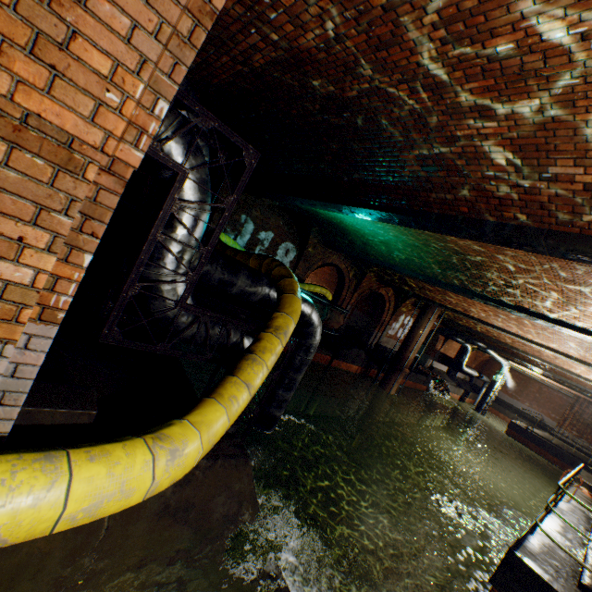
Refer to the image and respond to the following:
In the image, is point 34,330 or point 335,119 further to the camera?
point 335,119

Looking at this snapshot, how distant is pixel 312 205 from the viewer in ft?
27.0

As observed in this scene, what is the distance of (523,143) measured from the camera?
311 cm

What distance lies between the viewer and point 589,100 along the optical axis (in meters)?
2.41

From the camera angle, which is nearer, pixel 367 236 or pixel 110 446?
pixel 110 446

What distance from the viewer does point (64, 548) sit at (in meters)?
1.99

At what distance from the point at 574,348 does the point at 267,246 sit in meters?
12.3

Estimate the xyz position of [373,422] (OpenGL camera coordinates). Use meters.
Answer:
(4.46, -7.29, -17.09)

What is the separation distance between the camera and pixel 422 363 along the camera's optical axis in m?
28.4

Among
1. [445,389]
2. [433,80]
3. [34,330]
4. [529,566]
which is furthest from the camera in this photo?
[445,389]

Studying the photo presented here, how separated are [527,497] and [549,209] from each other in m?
29.3

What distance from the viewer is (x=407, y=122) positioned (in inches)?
148

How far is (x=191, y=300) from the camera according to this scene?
384 centimetres

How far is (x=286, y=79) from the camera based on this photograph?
415cm

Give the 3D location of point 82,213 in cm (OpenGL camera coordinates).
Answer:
(-117, 45, -162)

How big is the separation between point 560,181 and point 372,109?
2.32 metres

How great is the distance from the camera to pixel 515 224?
4117 mm

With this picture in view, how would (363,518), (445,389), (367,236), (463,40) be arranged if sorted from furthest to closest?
(445,389) → (363,518) → (367,236) → (463,40)

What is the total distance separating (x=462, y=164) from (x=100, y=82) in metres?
4.05

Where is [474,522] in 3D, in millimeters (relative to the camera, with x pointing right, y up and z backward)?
(9902, -12512, -16375)

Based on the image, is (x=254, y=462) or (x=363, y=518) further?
(x=363, y=518)

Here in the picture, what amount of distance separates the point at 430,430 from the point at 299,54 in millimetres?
31027

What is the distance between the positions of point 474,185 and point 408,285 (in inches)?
464
